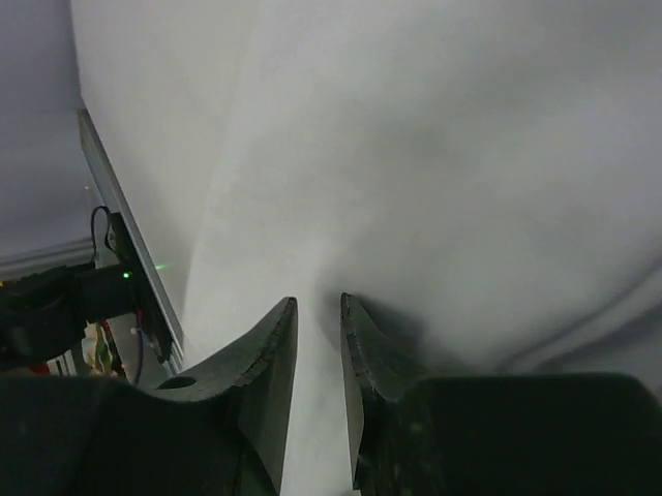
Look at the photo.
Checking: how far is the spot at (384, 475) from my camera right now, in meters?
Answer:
0.065 m.
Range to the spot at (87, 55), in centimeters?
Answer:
50.1 cm.
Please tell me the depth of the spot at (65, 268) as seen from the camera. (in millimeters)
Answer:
450 mm.
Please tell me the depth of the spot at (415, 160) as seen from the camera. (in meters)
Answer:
0.118 m.
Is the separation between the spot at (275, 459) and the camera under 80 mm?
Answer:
No.
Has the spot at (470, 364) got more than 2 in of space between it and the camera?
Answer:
Yes.
